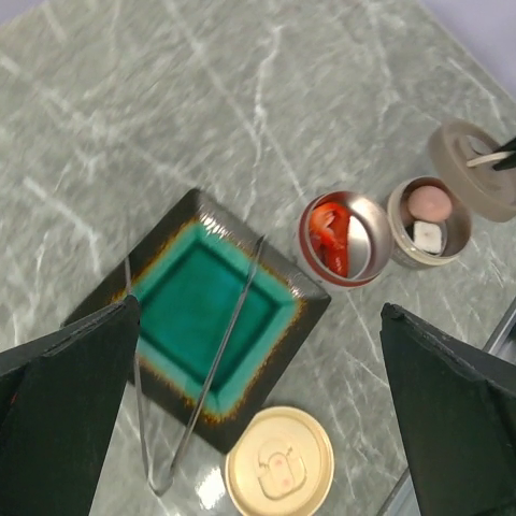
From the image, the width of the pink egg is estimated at 59 mm.
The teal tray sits 467 mm from the camera.
